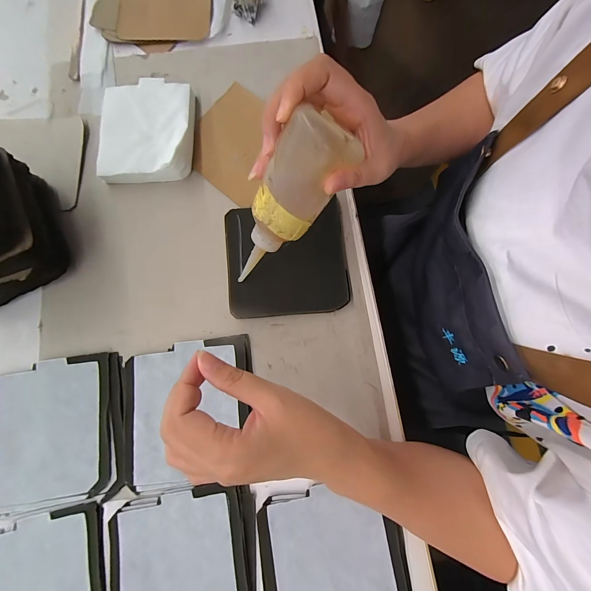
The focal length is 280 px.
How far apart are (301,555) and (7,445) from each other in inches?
12.48

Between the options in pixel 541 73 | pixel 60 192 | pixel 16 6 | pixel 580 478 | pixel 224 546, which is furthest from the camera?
pixel 16 6

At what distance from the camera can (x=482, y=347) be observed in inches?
9.76

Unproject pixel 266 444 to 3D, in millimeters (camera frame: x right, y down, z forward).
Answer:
(-18, 92, 171)

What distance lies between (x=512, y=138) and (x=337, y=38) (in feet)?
1.37

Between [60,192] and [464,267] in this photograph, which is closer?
[464,267]

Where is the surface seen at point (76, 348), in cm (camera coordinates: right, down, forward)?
(-24.0, 5.8, 30.4)

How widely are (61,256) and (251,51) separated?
1.185 feet

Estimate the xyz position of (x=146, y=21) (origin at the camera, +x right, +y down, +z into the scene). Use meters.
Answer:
(-0.236, -0.435, 0.442)

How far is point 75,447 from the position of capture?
0.28m

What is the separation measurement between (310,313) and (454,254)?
0.16 m

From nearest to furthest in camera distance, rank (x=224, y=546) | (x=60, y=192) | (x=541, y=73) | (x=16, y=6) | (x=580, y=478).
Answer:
1. (x=580, y=478)
2. (x=541, y=73)
3. (x=224, y=546)
4. (x=60, y=192)
5. (x=16, y=6)

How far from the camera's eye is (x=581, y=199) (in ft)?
0.61

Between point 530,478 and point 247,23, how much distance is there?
58.5 centimetres

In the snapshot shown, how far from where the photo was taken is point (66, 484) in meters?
0.28

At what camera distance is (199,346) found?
303 millimetres

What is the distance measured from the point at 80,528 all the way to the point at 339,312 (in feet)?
1.10

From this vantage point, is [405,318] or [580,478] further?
[405,318]

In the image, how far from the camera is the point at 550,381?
196 millimetres

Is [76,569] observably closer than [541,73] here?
No

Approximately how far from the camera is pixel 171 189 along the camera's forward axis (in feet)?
1.12

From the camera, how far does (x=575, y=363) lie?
0.18 metres

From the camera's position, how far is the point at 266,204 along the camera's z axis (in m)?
0.23
